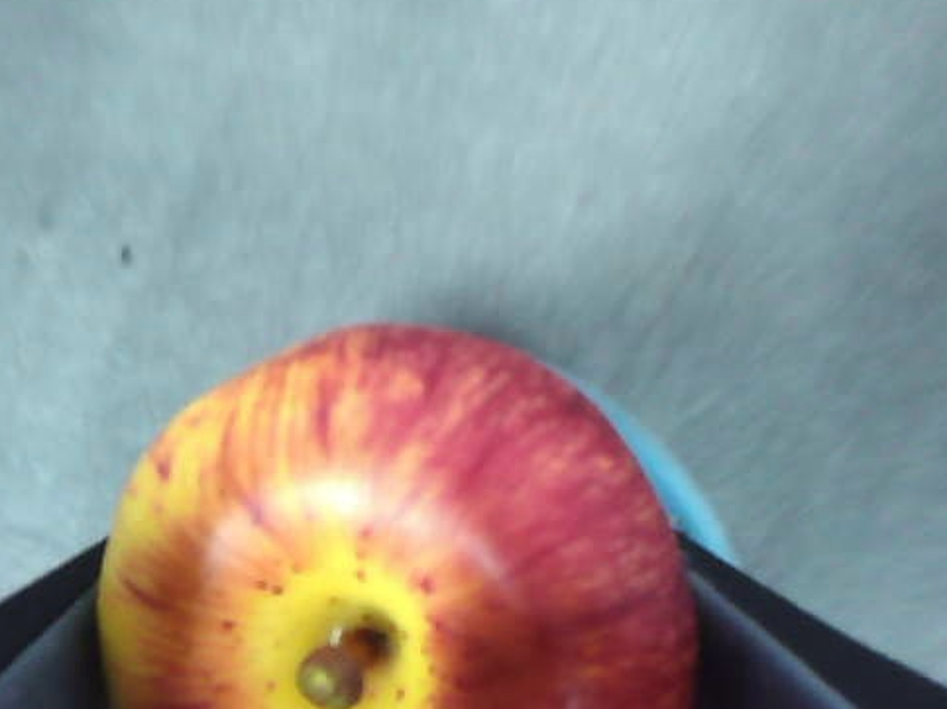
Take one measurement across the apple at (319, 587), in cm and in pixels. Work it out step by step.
Real size: about 6.4 cm
Edges: (99, 587), (686, 587)
Apparent size = 686 - 99 = 587 px
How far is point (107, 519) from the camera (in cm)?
22.5
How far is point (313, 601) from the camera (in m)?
0.088
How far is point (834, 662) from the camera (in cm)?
9.1
